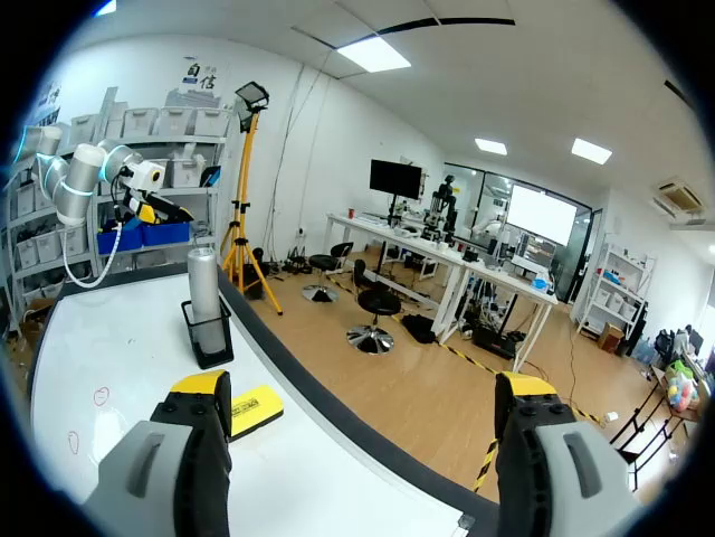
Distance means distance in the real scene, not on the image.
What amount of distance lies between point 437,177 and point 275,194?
4216 mm

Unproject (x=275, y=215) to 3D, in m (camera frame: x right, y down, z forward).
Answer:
(-1.041, -0.694, 2.604)

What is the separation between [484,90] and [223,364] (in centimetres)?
334.4

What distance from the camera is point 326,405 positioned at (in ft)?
1.070

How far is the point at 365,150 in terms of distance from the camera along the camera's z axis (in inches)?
131.09

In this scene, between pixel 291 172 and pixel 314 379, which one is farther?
pixel 291 172

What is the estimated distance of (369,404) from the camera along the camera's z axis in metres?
1.211

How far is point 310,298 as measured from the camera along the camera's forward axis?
7.429 ft

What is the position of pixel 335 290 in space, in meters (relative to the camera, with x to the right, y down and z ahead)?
(-0.298, 0.178, 2.545)

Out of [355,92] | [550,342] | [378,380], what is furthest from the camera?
[355,92]

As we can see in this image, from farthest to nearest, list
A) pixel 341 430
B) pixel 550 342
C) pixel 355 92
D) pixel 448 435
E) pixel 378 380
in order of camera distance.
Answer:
pixel 355 92 → pixel 550 342 → pixel 378 380 → pixel 448 435 → pixel 341 430

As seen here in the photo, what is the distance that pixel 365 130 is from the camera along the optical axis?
3.175m

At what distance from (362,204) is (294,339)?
263.3 cm

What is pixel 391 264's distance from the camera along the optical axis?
3668mm

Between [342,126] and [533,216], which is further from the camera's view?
[342,126]

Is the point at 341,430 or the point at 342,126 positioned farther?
the point at 342,126

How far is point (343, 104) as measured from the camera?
2689mm

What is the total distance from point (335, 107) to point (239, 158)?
153.9 cm

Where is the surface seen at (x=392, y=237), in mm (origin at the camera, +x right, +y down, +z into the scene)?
(257, -314, 2022)

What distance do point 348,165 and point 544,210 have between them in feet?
8.652

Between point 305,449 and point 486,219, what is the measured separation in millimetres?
2955

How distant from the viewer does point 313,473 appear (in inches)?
8.18

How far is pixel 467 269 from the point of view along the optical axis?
1642mm
